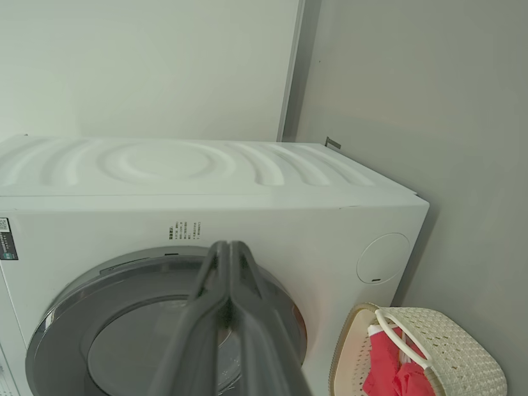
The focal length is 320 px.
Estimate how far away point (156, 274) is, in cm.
44.5
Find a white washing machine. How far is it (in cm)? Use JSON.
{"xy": [60, 233], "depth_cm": 42.0}
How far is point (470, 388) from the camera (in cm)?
39.0
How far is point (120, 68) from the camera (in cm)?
87.2
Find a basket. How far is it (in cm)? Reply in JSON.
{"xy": [463, 372], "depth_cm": 40.8}
